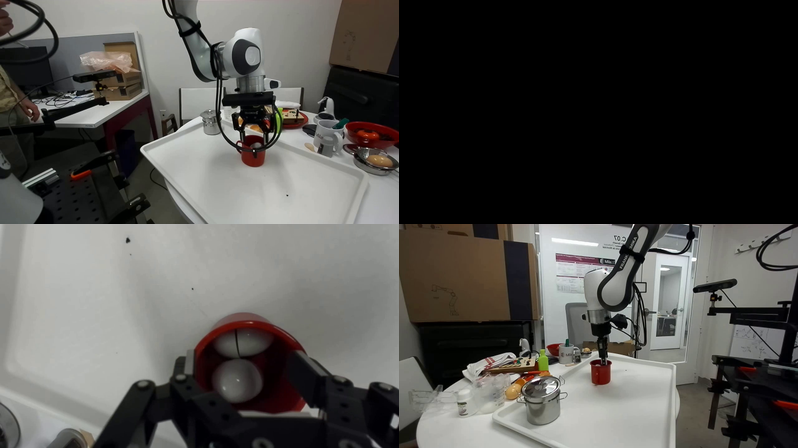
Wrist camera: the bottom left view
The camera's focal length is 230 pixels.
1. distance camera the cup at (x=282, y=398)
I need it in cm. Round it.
20 centimetres
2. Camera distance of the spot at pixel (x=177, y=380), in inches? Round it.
5 inches
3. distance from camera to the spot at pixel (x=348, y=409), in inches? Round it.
4 inches
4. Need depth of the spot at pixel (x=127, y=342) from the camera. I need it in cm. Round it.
28 centimetres
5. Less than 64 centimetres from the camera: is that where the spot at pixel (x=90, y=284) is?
yes
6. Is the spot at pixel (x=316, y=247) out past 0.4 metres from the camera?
no
